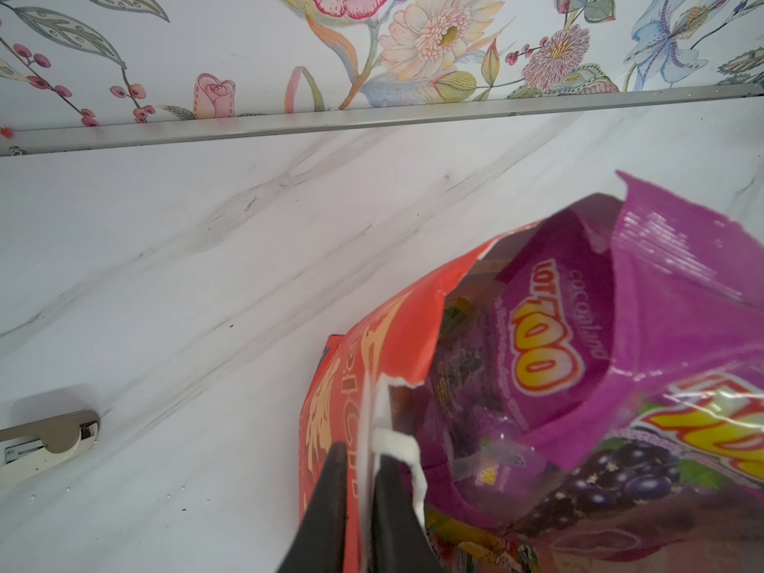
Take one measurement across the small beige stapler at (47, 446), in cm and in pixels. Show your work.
True size ≈ 3.5 cm
Edge pixels: (40, 420), (52, 466)
Size in the image = sqrt((52 - 40)^2 + (466 - 420)^2) = 48 px
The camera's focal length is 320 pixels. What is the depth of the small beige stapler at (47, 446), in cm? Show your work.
Distance from the camera = focal length * true size / size in the image = 320 * 3.5 / 48 = 23.3 cm
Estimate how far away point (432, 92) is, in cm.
42.7
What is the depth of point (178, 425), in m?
0.285
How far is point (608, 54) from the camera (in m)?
0.451
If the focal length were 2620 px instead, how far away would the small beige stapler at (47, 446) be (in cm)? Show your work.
Distance from the camera = focal length * true size / size in the image = 2620 * 3.5 / 48 = 191.0 cm
